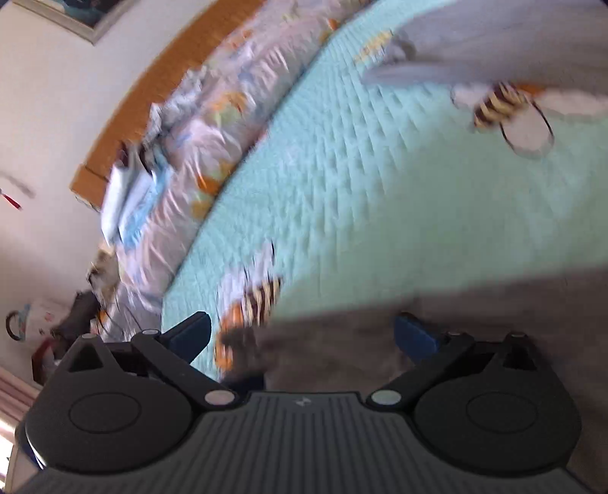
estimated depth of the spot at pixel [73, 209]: 953 millimetres
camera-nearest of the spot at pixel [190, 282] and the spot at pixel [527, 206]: The spot at pixel [527, 206]
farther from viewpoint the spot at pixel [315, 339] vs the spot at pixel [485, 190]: The spot at pixel [315, 339]
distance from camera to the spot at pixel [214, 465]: 38 millimetres
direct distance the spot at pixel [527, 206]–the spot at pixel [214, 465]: 159 millimetres
